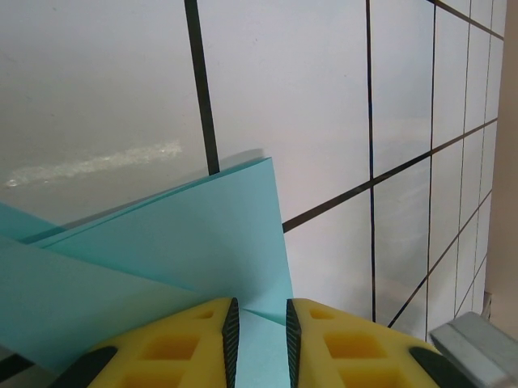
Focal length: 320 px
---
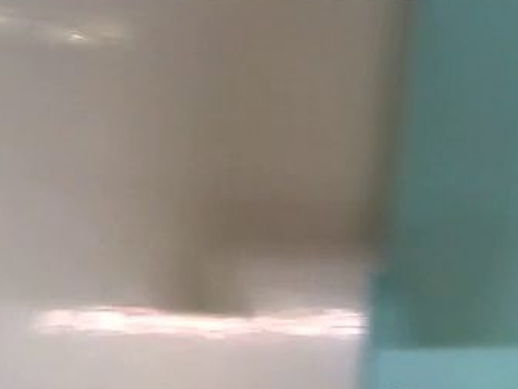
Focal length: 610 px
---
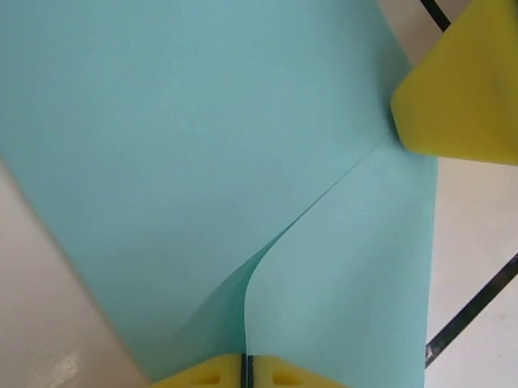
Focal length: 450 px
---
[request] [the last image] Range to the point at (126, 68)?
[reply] 9.9 centimetres
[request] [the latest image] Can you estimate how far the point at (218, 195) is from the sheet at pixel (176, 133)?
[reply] 1.7 centimetres
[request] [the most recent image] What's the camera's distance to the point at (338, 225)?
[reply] 10.6 centimetres
